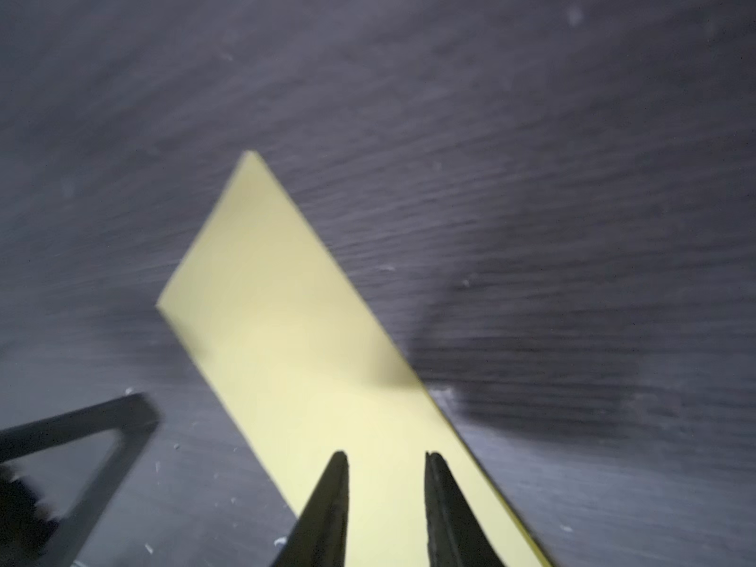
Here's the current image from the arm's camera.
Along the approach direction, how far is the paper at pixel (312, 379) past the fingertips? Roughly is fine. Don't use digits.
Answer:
thirty-eight millimetres
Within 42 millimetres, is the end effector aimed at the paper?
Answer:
yes
